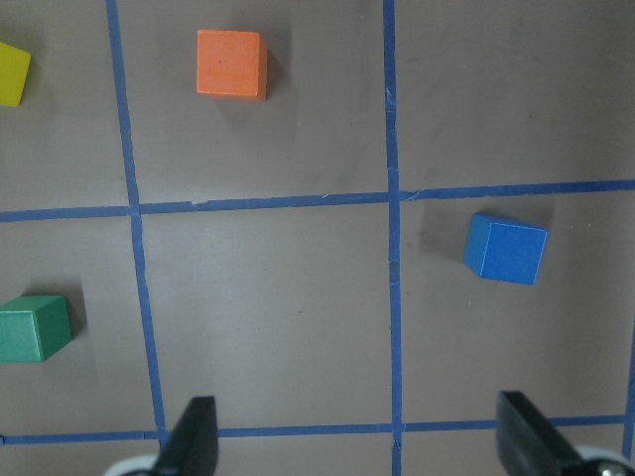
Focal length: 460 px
**Question:** Pulling a blind down over this picture from the top, which disappears first: the green block at pixel (34, 321) or the yellow block at pixel (14, 59)?
**Answer:** the yellow block

**Question:** Going by the picture, should the green block at pixel (34, 321) be shifted right or left to make it less off-centre?
**Answer:** right

